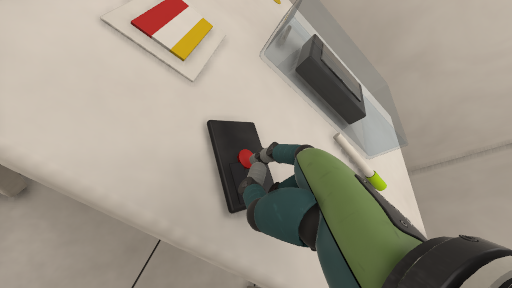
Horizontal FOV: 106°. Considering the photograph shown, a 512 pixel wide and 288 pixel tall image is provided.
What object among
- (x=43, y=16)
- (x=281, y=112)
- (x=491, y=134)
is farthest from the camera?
(x=491, y=134)

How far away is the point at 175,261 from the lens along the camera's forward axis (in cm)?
77.7

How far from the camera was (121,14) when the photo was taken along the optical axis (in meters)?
0.239

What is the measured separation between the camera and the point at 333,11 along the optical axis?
111.0 centimetres

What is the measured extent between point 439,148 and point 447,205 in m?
0.436

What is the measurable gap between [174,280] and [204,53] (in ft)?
2.751

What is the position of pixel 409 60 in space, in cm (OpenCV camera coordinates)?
(93.3, -50.8, 117.8)

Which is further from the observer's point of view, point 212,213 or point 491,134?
point 491,134

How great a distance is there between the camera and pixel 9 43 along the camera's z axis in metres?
0.164

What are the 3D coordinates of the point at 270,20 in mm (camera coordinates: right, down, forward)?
(40, -338, 531)

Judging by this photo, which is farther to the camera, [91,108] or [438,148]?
[438,148]

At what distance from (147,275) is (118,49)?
800 mm

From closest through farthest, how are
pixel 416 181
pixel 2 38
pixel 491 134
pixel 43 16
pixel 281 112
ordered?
pixel 2 38, pixel 43 16, pixel 281 112, pixel 491 134, pixel 416 181

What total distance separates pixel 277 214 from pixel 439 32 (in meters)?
1.509

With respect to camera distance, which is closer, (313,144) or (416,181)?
(313,144)

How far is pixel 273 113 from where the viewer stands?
1.163 ft

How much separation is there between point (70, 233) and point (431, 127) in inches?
83.27

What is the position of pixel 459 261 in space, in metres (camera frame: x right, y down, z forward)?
(0.052, 0.030, 0.049)

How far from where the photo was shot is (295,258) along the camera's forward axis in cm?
24.9

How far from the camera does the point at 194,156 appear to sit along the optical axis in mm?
223

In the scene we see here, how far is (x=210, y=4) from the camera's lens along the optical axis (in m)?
0.381

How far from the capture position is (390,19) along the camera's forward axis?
3.500 ft

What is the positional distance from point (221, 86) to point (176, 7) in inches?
5.54
